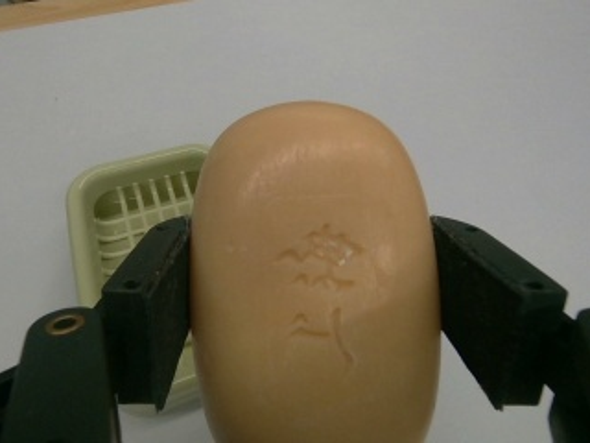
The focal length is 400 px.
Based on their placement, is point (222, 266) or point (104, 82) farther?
point (104, 82)

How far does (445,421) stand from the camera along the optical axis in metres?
0.190

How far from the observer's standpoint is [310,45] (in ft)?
1.069

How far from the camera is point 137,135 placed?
0.256 metres

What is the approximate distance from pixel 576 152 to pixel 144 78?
31.4 cm

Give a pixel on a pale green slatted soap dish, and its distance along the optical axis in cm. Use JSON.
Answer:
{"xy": [128, 209], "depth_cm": 21.2}

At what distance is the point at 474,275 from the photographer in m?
0.080

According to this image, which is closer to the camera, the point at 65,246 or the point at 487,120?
the point at 65,246

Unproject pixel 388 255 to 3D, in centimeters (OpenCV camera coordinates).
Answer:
(1.8, 0.7, 8.0)

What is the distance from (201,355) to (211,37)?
0.297m

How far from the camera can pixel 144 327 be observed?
0.217 feet

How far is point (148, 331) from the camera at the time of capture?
0.066m

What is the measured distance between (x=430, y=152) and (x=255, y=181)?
0.739ft

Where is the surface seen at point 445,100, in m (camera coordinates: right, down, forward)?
(0.112, -0.091, 0.307)

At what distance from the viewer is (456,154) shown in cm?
28.0

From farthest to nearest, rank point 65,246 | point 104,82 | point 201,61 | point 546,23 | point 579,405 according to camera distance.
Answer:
point 546,23
point 201,61
point 104,82
point 65,246
point 579,405

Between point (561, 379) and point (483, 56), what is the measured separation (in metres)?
0.338

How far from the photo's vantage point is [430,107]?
302 millimetres
